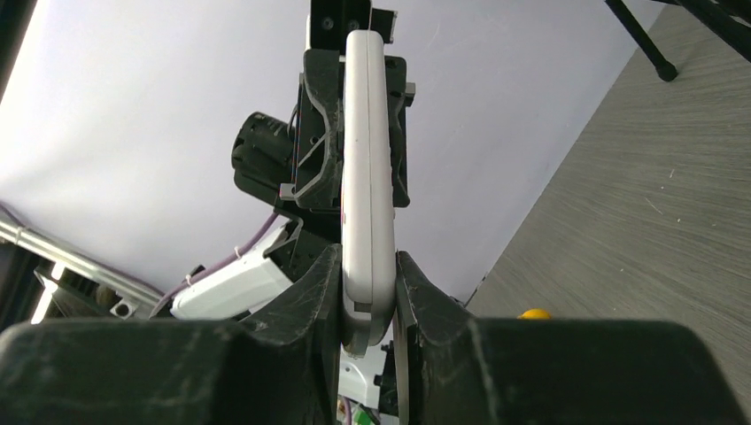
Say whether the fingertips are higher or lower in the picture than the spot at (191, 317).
higher

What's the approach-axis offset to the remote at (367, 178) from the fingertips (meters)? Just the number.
0.010

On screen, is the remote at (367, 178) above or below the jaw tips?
above

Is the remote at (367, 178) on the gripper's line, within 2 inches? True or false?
true

